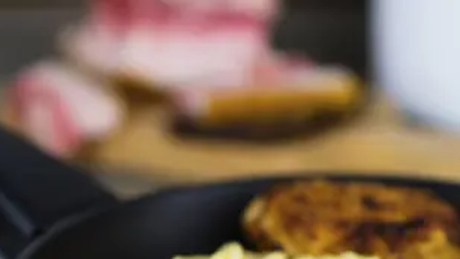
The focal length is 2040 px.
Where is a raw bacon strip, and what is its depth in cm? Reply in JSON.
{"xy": [268, 93], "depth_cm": 87.9}
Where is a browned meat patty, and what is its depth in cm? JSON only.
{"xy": [363, 225], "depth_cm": 63.9}
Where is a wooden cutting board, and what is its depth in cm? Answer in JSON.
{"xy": [355, 154], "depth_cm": 86.3}
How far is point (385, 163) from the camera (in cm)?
86.2
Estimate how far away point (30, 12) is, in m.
1.125
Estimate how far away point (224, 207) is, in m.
0.659
